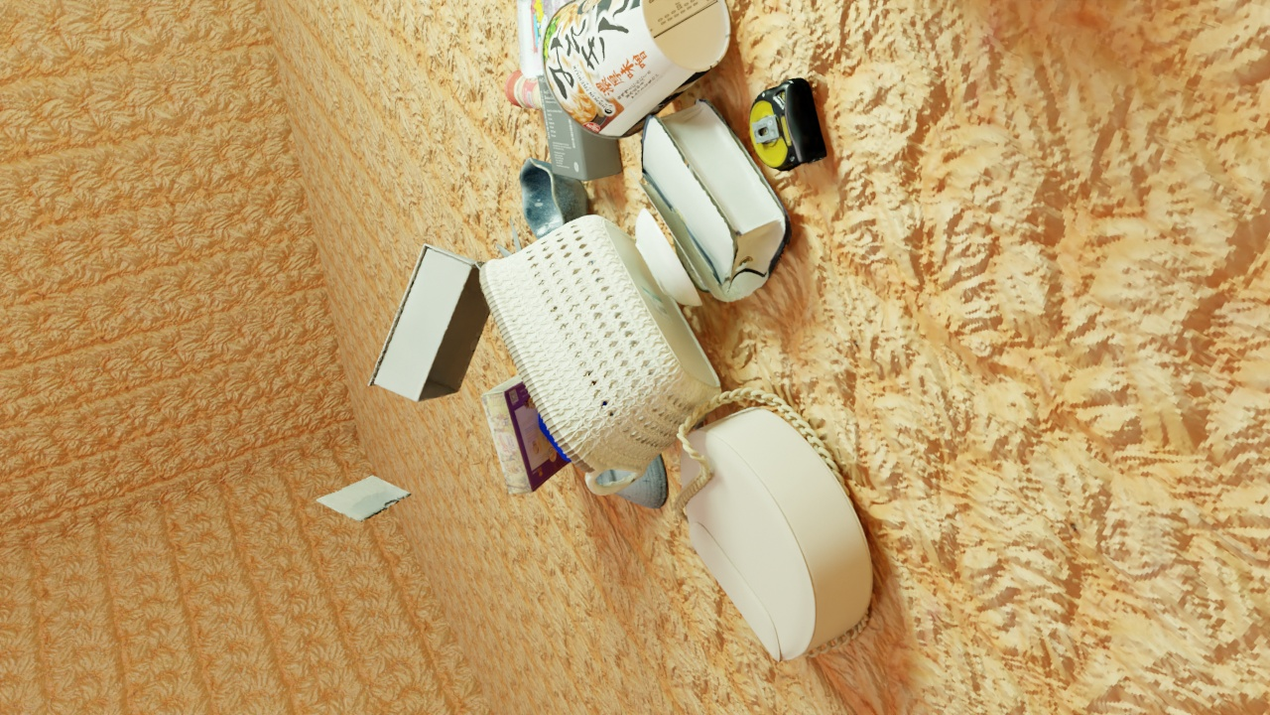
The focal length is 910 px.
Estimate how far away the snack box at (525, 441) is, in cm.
127.7
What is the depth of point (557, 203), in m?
1.026
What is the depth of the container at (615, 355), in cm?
86.4
